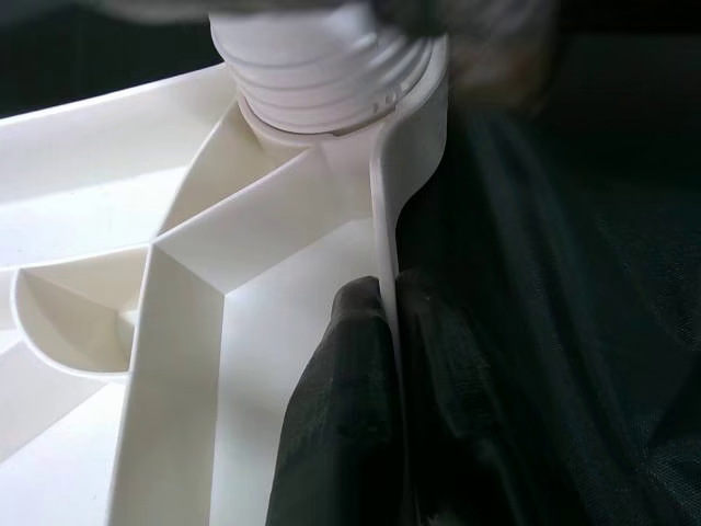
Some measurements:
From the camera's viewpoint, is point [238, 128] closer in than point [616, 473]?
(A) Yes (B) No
B
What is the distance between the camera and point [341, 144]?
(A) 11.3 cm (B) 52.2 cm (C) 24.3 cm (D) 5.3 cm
A
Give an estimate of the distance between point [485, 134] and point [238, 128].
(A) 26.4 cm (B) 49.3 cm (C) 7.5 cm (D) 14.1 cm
C
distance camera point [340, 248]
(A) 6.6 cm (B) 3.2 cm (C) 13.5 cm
C
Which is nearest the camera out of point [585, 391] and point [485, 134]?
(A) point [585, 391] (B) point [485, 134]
A
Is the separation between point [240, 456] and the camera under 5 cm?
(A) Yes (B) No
B
